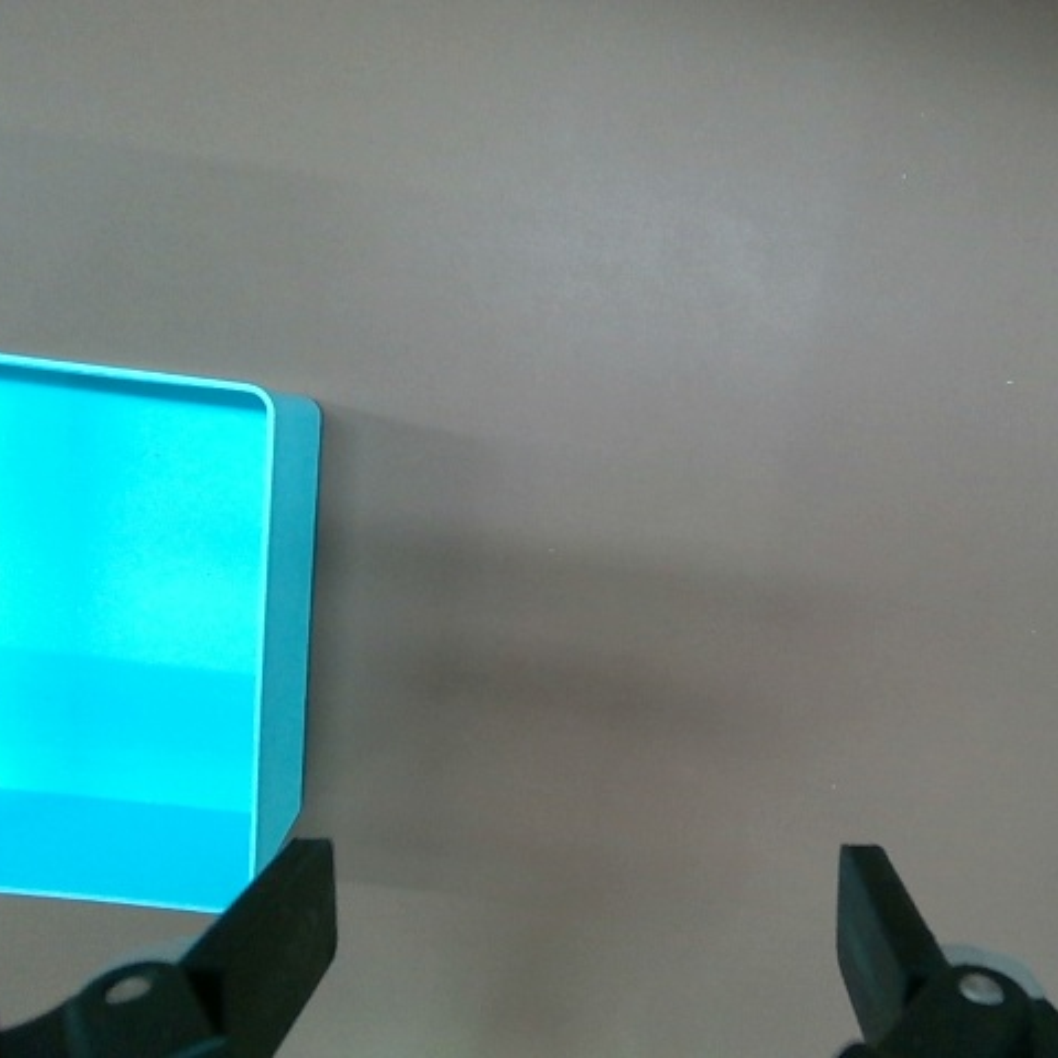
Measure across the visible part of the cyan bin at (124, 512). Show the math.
Actual size ≈ 33.5 cm
Edges: (99, 900), (127, 372)
Size in the image = sqrt((127 - 99)^2 + (900 - 372)^2) = 529 px
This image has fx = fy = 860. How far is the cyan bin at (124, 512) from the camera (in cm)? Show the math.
Distance from the camera = focal length * actual size / size in the image = 860 * 33.5 / 529 = 54.5 cm
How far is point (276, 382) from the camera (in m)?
0.567
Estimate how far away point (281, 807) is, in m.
0.565
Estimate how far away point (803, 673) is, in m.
0.608
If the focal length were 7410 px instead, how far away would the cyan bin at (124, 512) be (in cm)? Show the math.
Distance from the camera = focal length * actual size / size in the image = 7410 * 33.5 / 529 = 469.3 cm
